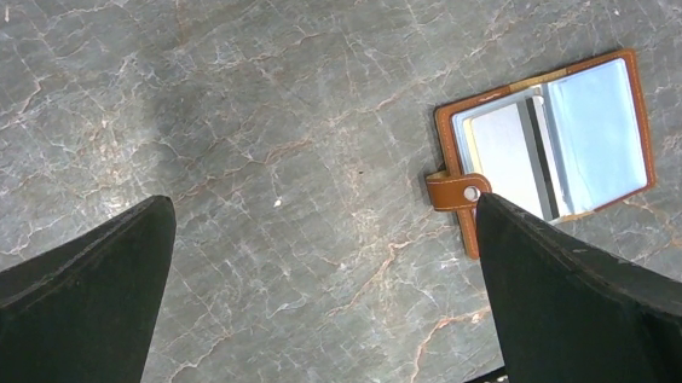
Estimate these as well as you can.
Q1. Determine if the end effector, advanced 200 mm along its pointing direction, would still be short of the card holder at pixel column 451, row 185. Write 1 for yes and 0 for no.
A1. 0

Q2. How much left-right adjustment before the fingers are lined up with the card holder? [millimetres] No need to be exact.
A2. right 77

